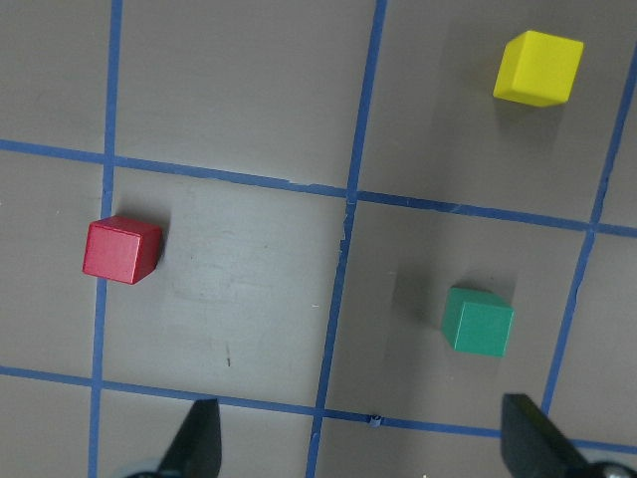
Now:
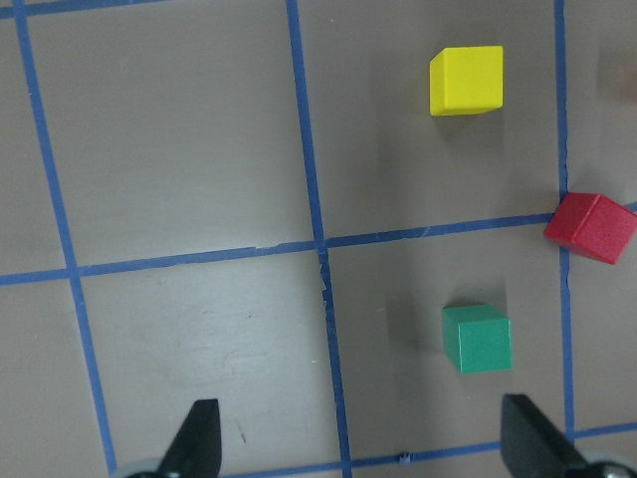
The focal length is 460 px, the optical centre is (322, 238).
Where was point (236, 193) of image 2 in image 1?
[284, 124]
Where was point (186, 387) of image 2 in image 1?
[187, 299]
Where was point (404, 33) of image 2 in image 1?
[489, 8]
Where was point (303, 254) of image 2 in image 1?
[332, 199]
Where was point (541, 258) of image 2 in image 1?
[559, 263]
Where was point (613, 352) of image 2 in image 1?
[601, 371]
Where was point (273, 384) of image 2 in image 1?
[270, 317]
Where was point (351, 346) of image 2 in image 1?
[355, 300]
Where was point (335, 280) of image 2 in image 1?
[357, 233]
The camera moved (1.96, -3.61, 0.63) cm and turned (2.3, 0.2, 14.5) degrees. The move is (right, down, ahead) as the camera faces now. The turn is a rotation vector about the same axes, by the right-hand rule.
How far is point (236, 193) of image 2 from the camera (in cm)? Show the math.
Match in image 1: (284, 124)
Lens distortion: small
With the camera's turn undone = (284, 124) rotated by (-2.3, -0.2, -14.5) degrees = (258, 156)
Parallax in y = 156 - 193 = -37 px
Pixels from centre = 156 - 238 = -82 px
Depth = (focal length · move down - pixels from centre · move ahead) / parallax = (460 · (-3.61) - (-82) · 0.63) / (-37) = (-1660.6 - (-51.66)) / (-37) = -1608.94 / (-37) = 43.5 cm
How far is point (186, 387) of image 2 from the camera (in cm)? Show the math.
Match in image 1: (187, 299)
Lens distortion: small
With the camera's turn undone = (187, 299) rotated by (-2.3, -0.2, -14.5) degrees = (206, 350)
Parallax in y = 350 - 387 = -37 px
Pixels from centre = 350 - 238 = 112 px
Depth = (focal length · move down - pixels from centre · move ahead) / parallax = (460 · (-3.61) - 112 · 0.63) / (-37) = (-1660.6 - 70.56) / (-37) = -1731.16 / (-37) = 46.8 cm
